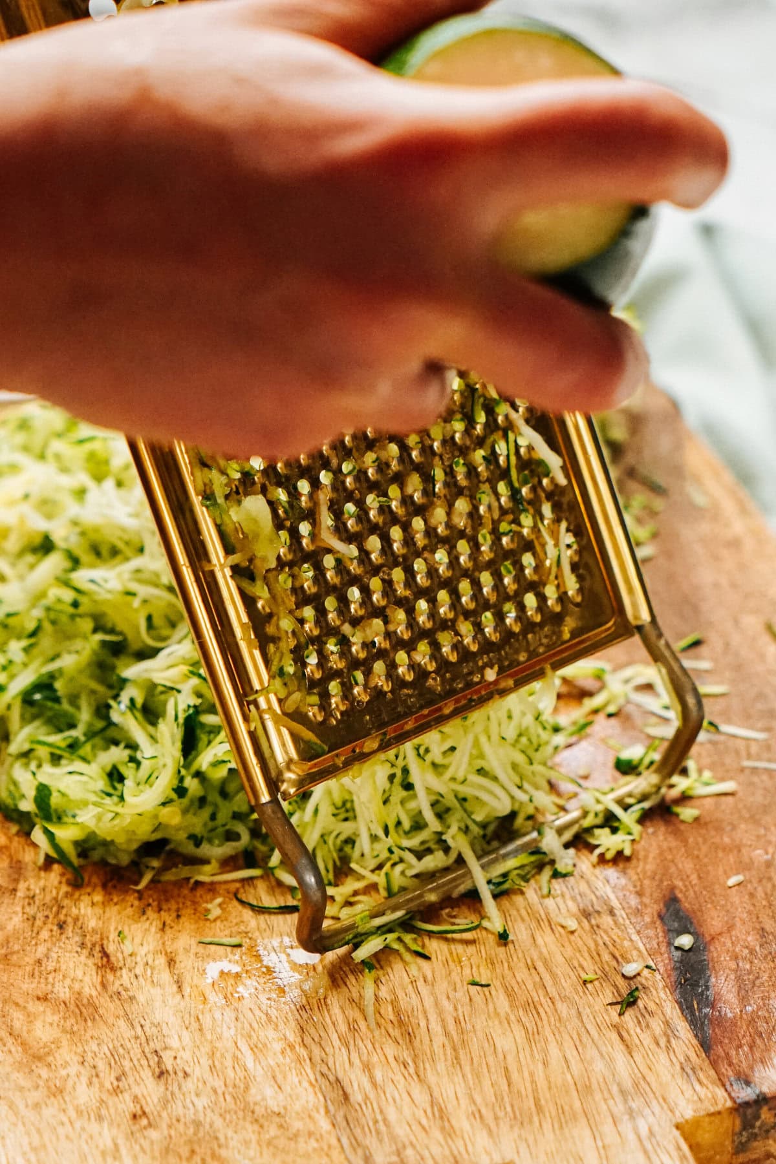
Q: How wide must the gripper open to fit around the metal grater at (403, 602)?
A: 10.3 cm, roughly.
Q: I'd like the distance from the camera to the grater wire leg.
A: Approximately 40.2 cm.
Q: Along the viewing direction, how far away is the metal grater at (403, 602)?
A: I'd estimate 39.9 cm.
